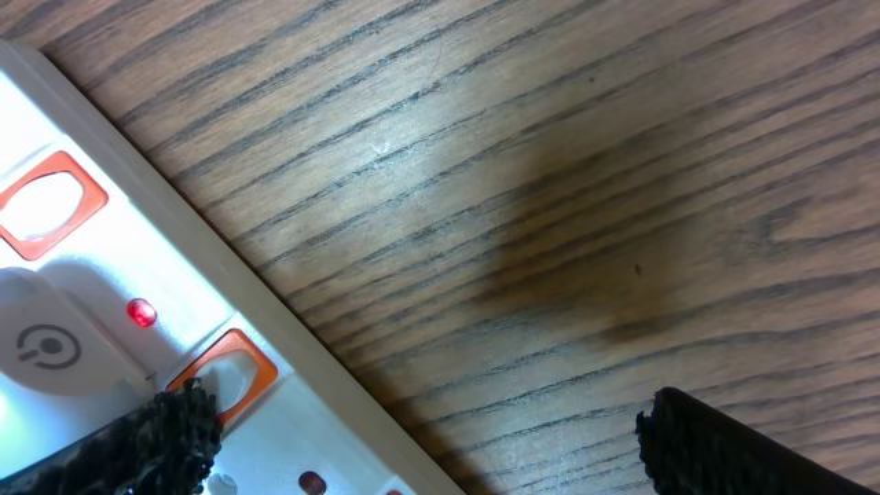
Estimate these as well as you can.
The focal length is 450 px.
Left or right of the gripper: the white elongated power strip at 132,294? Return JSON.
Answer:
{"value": "left"}
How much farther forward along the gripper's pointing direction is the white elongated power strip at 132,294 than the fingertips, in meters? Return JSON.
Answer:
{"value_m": 0.011}
